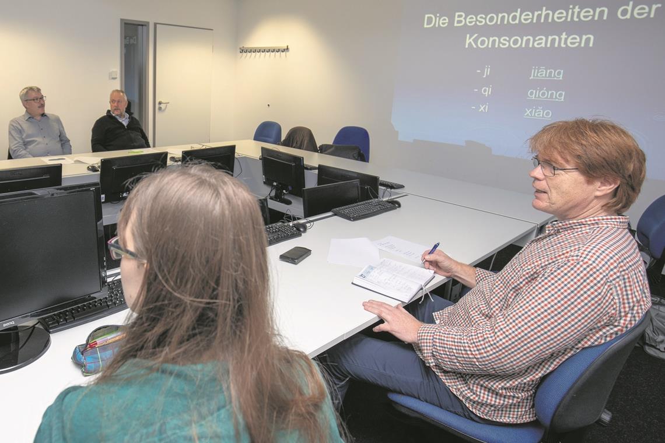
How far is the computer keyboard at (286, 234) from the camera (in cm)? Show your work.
Endpoints: (267, 242), (301, 231)
Actual span ~ 17.0 cm
Span in the image = sqrt((301 - 267)**2 + (242 - 231)**2) = 36 px
Focal length ~ 450 px
Depth = focal length * actual span / span in the image = 450 * 17.0 / 36 = 212.5 cm
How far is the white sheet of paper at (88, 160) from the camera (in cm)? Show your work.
Endpoints: (73, 159), (100, 161)
Actual span ~ 20.4 cm
Span in the image = sqrt((100 - 73)**2 + (161 - 159)**2) = 27 px
Depth = focal length * actual span / span in the image = 450 * 20.4 / 27 = 340.0 cm
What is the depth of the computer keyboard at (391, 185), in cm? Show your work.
Endpoints: (379, 181), (404, 187)
Actual span ~ 19.6 cm
Span in the image = sqrt((404 - 379)**2 + (187 - 181)**2) = 26 px
Depth = focal length * actual span / span in the image = 450 * 19.6 / 26 = 339.2 cm
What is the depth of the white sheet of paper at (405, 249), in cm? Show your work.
Endpoints: (373, 241), (422, 255)
Actual span ~ 23.7 cm
Span in the image = sqrt((422 - 373)**2 + (255 - 241)**2) = 51 px
Depth = focal length * actual span / span in the image = 450 * 23.7 / 51 = 209.1 cm
